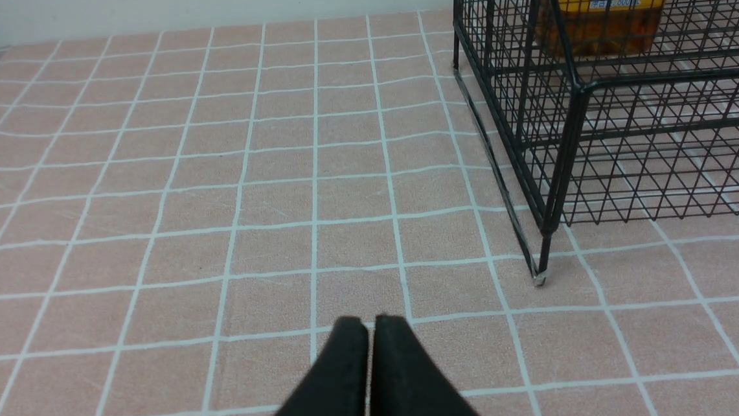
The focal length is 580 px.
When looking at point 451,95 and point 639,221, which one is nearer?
point 639,221

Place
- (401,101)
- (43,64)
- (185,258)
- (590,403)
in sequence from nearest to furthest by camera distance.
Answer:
(590,403), (185,258), (401,101), (43,64)

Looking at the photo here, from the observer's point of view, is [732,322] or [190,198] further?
[190,198]

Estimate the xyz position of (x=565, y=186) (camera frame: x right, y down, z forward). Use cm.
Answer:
(8.6, -0.9, 26.0)

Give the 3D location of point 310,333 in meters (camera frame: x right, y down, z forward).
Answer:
(-0.029, 0.061, 0.285)

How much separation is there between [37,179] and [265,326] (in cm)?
20.6

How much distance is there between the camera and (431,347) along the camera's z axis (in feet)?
0.91

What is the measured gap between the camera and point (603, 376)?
263mm

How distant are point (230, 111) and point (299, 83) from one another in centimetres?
6.1

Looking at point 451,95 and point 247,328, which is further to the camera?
point 451,95

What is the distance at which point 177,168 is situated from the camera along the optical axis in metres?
0.39

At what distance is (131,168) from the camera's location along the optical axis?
387mm

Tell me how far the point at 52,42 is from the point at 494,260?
0.45 metres

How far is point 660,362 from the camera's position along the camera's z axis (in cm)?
26.7

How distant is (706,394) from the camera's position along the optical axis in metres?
0.26

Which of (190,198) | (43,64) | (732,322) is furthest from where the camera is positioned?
(43,64)

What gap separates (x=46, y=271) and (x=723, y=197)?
0.39m

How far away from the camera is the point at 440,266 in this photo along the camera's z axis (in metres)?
0.31

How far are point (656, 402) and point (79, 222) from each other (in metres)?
0.32

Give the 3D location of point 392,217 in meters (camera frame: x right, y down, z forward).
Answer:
(0.013, 0.006, 0.344)

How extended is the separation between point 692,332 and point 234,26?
43.9 cm

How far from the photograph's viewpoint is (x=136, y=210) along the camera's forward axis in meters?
0.36

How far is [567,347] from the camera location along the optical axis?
27.4 cm
